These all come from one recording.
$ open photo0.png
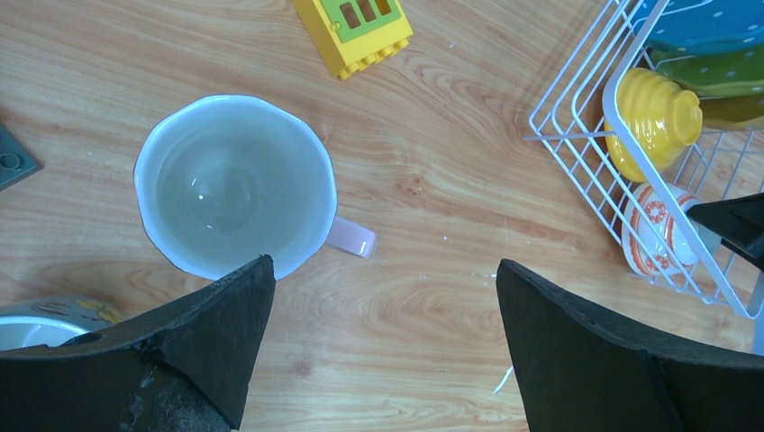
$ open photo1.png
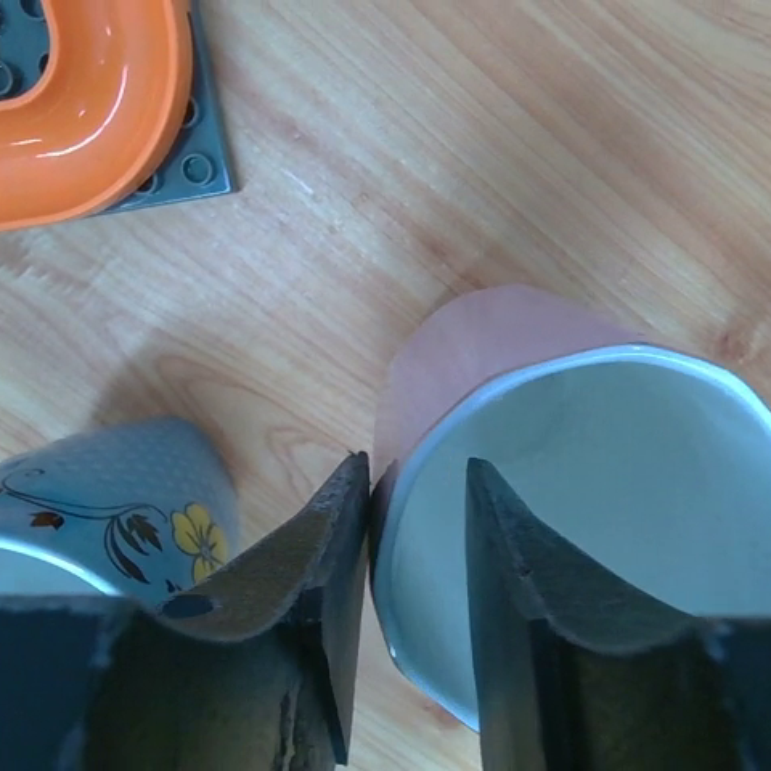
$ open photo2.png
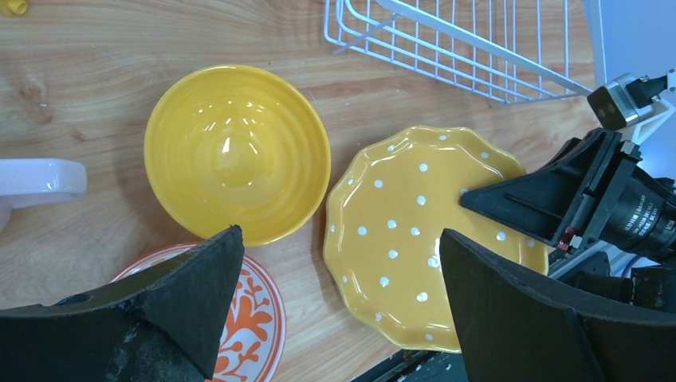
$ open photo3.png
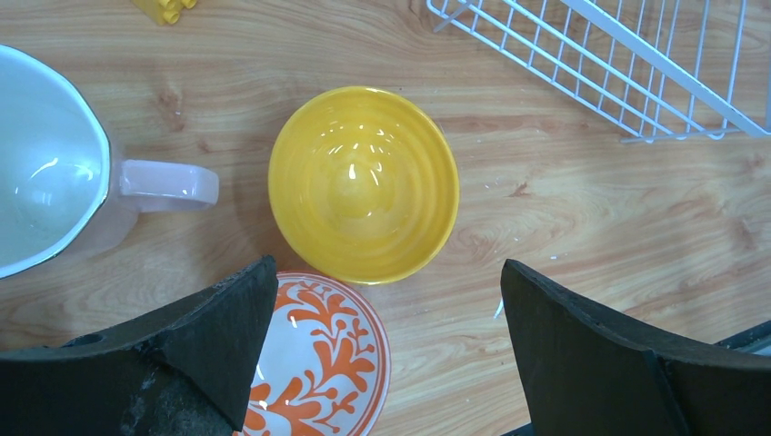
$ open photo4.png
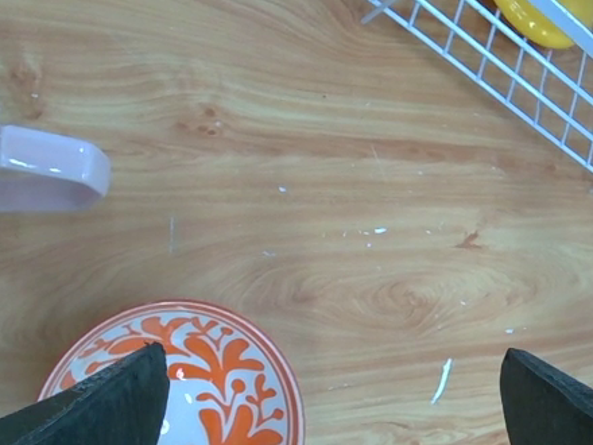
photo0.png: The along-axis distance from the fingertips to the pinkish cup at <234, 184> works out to 10.2cm.
